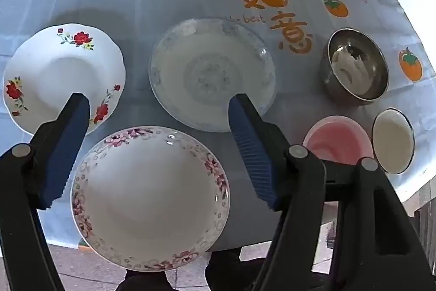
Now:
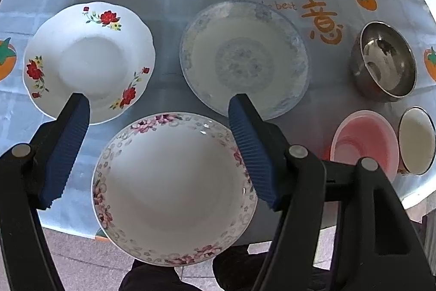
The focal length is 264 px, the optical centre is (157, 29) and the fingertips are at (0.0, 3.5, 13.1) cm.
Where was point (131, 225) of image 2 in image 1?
[111, 234]
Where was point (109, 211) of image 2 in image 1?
[89, 221]
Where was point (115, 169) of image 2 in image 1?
[92, 181]
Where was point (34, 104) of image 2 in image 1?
[14, 122]
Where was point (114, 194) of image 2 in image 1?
[92, 205]
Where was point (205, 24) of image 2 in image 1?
[173, 41]
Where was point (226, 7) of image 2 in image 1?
[193, 24]
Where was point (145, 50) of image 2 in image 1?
[116, 69]
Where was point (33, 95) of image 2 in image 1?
[13, 114]
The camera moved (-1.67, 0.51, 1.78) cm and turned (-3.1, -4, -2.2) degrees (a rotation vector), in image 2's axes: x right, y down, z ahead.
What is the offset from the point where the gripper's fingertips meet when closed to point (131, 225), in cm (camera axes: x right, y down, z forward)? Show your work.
Same point in image 1: (111, 234)
Lens distortion: too large to triangulate
Depth: about 22.6 cm
Right of the camera: about -2.8 cm
Down from the camera: about 21.2 cm
Offset = (right, down, depth) - fingertips = (-2.8, 21.2, 22.6) - (0.0, 3.5, 13.1) = (-2.8, 17.7, 9.5) cm
Between the fingers? no
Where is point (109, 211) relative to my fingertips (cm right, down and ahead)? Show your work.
Same point in image 1: (89, 221)
Lens distortion: too large to triangulate
Depth: about 22.8 cm
Right of the camera: about -5.1 cm
Down from the camera: about 19.3 cm
Offset = (right, down, depth) - fingertips = (-5.1, 19.3, 22.8) - (0.0, 3.5, 13.1) = (-5.1, 15.8, 9.7) cm
Between the fingers? no
